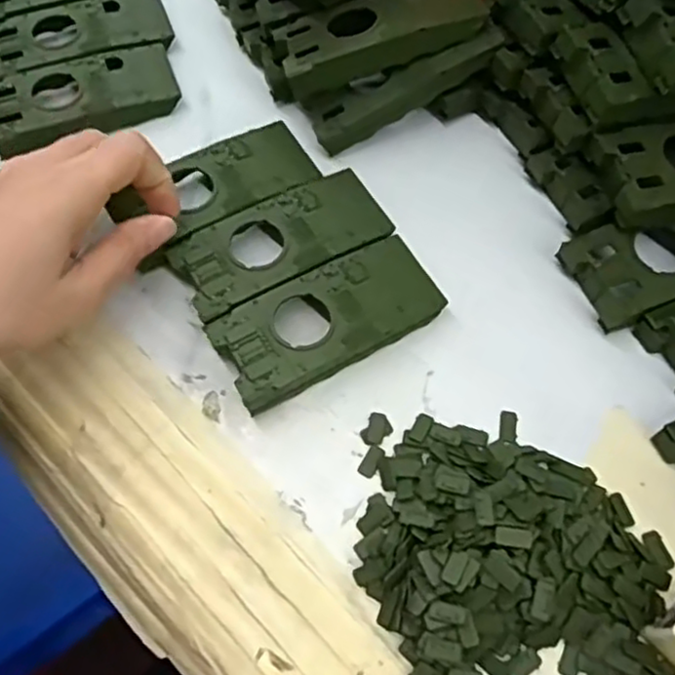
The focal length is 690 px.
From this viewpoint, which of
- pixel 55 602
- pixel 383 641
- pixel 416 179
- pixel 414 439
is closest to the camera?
pixel 383 641

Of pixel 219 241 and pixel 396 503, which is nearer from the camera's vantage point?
pixel 396 503

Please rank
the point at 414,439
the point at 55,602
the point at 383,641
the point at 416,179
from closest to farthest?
the point at 383,641 < the point at 414,439 < the point at 416,179 < the point at 55,602

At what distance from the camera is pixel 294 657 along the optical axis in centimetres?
27.1

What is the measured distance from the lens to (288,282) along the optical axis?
1.053 ft

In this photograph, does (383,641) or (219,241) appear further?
(219,241)

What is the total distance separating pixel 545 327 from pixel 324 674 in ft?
0.59

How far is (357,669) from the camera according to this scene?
0.27 m

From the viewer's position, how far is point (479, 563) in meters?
0.27

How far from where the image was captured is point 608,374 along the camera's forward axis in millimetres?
316

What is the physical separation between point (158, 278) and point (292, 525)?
5.48 inches

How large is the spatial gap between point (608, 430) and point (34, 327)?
9.58 inches

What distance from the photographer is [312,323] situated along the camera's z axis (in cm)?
33.4

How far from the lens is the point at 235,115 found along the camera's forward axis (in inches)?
15.37

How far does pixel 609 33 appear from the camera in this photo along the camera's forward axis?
32.2 cm

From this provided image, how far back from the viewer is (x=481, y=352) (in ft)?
1.06

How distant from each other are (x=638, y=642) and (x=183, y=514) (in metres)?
0.18

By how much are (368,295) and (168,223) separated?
0.321 ft

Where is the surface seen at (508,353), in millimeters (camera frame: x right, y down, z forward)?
(80, 7, 324)

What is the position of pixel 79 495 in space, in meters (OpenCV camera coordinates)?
(-0.112, 0.068, 0.298)

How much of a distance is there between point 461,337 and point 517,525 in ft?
0.30

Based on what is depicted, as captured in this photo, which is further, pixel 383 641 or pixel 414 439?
pixel 414 439

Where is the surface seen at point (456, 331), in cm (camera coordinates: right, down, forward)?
(5.6, -0.3, 32.9)
